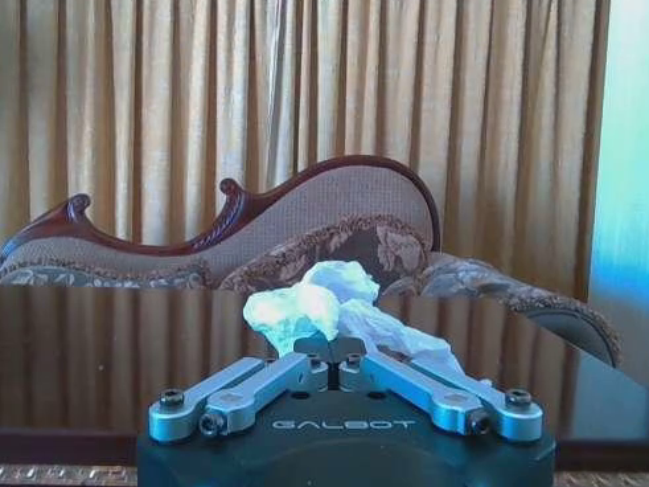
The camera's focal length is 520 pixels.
From the spot at pixel (205, 350), how far is the spot at pixel (103, 64) (meters)?
about 2.21 metres
Could you estimate how far the spot at pixel (205, 350) is from the camera (meters)?
about 0.53 metres
For this image, is the camera closer to the spot at pixel (483, 258) or not, when compared with the spot at pixel (78, 469)? Reply YES or NO.
NO
How much distance separates the camera from the spot at pixel (28, 216) (meters)?
about 2.38 metres
What's the camera depth reading for the spot at pixel (103, 64) (meters)?
about 2.31 metres
What's the distance to the spot at pixel (599, 159) from the camera position (meters)?
about 2.18 metres
Checking: how far is the spot at pixel (56, 94) from my camera right now (meters)?
about 2.31 metres
